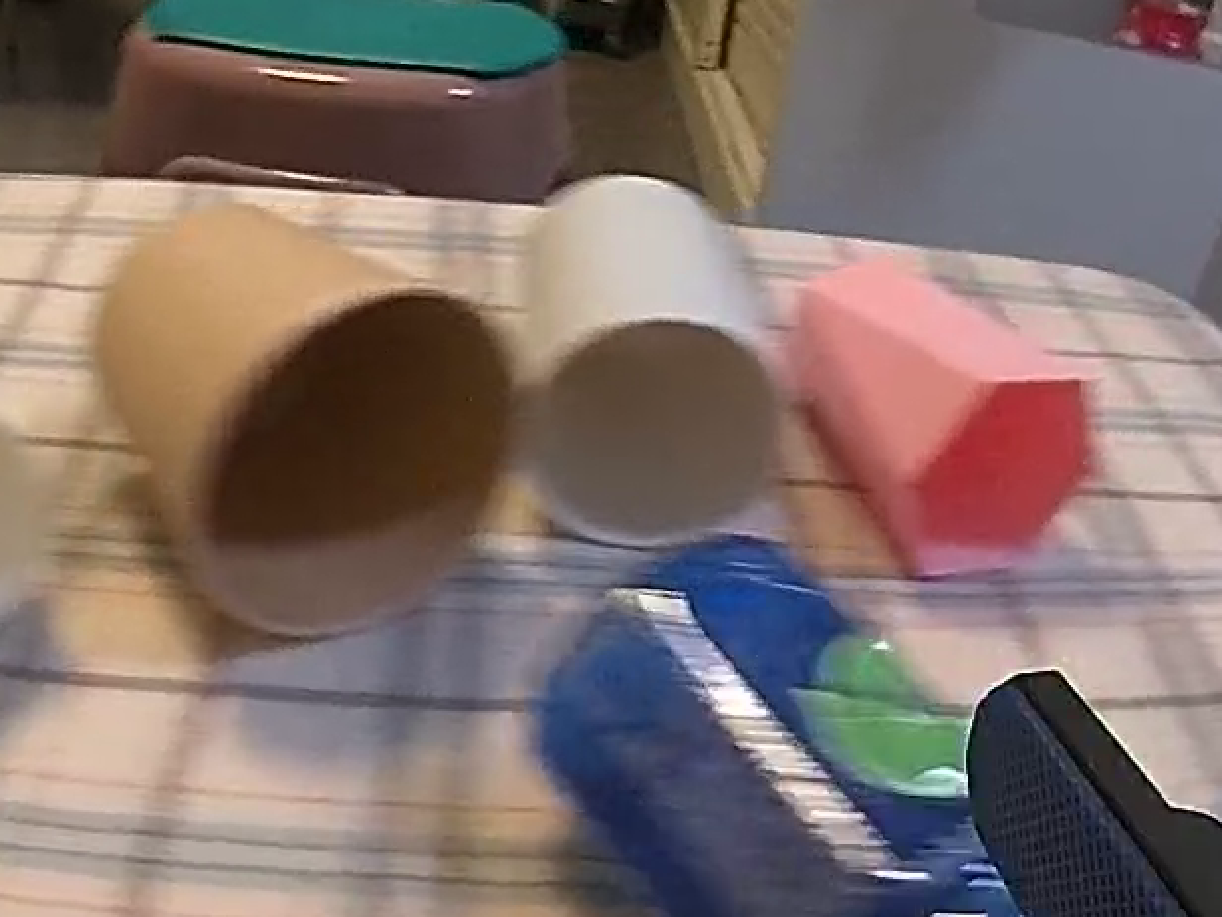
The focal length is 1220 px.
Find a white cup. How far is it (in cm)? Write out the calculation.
Position in the image: (649, 382)
Edge pixels: (523, 369), (768, 350)
Size in the image = sqrt((768 - 523)^2 + (369 - 350)^2) = 246 px
True size ≈ 6.1 cm
Depth = focal length * true size / size in the image = 1220 * 6.1 / 246 = 30.3 cm
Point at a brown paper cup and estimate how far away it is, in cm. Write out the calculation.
Position in the image: (318, 409)
Edge pixels: (95, 344), (480, 518)
Size in the image = sqrt((480 - 95)^2 + (518 - 344)^2) = 422 px
True size ≈ 10.7 cm
Depth = focal length * true size / size in the image = 1220 * 10.7 / 422 = 30.9 cm
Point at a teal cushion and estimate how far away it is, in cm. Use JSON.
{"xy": [340, 24], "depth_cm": 88.8}
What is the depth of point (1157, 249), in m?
1.35
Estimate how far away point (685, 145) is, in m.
2.06
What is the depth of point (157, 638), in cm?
27.9
